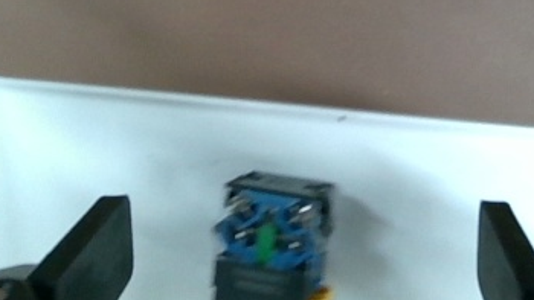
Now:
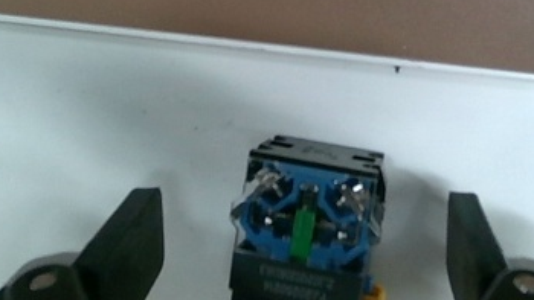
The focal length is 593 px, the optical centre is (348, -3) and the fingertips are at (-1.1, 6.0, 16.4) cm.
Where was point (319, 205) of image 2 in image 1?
[278, 222]
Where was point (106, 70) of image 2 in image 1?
[119, 124]
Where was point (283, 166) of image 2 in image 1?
[252, 194]
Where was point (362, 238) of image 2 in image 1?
[310, 246]
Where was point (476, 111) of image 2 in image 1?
[403, 149]
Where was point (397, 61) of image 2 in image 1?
[342, 112]
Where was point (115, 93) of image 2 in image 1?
[126, 142]
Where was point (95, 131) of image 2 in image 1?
[112, 174]
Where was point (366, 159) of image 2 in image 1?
[315, 187]
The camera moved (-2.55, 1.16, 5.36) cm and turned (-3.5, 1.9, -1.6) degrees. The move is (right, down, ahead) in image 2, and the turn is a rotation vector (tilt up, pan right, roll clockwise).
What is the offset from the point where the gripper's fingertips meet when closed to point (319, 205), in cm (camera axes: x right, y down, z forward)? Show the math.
Match in image 1: (278, 222)
Lens distortion: small
With the camera's turn undone = (278, 222) rotated by (3.5, -1.9, 1.6) degrees = (254, 180)
Disparity in x = 254 - 319 = -65 px
Pixels from centre = 254 - 348 = -94 px
Depth = (focal length * move right - pixels from centre * move ahead) / disparity = (593 * (-2.55) - (-94) * 5.36) / (-65) = (-1512.15 - (-503.84)) / (-65) = -1008.31 / (-65) = 15.5 cm
Right of the camera = (x - centre x) * depth / focal length = (319 - 348) * 15.5 / 593 = -0.8 cm
Down from the camera = (y - centre y) * depth / focal length = (205 - (-3)) * 15.5 / 593 = 5.4 cm
Offset = (right, down, depth) - fingertips = (-0.8, 5.4, 15.5) - (-1.1, 6.0, 16.4) = (0.3, -0.6, -0.9) cm
Between the fingers? yes
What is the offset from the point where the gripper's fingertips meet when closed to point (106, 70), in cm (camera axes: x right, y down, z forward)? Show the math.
Match in image 1: (119, 124)
Lens distortion: small, but there's too little parallax to triangulate reliably
Depth by eye ~ 18.4 cm
Right of the camera = (x - centre x) * depth / focal length = (106 - 348) * 18.4 / 593 = -7.5 cm
Down from the camera = (y - centre y) * depth / focal length = (70 - (-3)) * 18.4 / 593 = 2.3 cm
Offset = (right, down, depth) - fingertips = (-7.5, 2.3, 18.4) - (-1.1, 6.0, 16.4) = (-6.4, -3.7, 2.0) cm
Between the fingers? no
